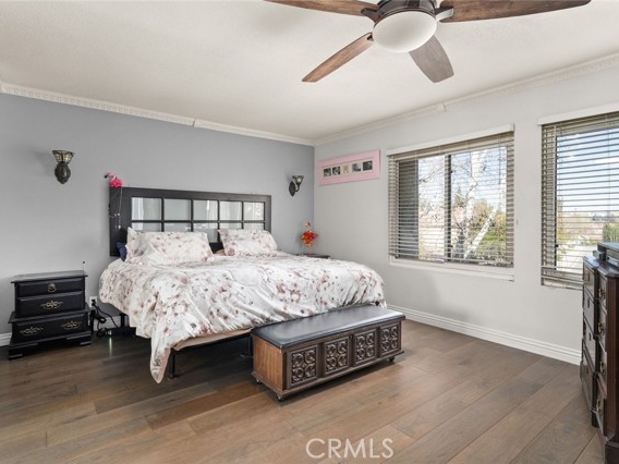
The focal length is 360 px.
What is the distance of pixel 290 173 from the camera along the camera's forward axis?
5.50 m

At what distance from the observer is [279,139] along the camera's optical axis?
5365 millimetres

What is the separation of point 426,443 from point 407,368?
3.28ft

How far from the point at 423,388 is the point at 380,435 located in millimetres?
693

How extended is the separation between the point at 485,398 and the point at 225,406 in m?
1.74

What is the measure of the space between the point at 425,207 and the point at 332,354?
2.33 metres

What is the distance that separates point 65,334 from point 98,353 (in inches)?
16.4

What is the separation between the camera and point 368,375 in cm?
281

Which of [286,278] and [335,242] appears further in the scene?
[335,242]

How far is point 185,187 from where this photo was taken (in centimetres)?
452

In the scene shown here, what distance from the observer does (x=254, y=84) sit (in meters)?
3.40

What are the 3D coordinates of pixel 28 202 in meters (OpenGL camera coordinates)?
(-2.78, 0.30, -3.61)

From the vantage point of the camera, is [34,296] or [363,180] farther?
[363,180]

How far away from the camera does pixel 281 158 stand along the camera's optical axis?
541 cm

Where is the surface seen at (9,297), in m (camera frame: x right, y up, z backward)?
(-2.90, -0.64, -3.52)

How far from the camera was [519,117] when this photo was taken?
11.0ft

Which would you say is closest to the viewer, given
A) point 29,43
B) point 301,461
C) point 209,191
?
point 301,461

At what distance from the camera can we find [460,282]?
12.6 feet

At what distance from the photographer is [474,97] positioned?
144 inches

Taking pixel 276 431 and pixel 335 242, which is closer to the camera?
pixel 276 431

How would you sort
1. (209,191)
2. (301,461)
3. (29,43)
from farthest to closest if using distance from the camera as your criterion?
(209,191) → (29,43) → (301,461)

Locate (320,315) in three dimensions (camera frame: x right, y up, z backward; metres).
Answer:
(0.10, -0.70, -3.02)

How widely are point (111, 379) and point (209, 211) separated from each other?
2391 mm
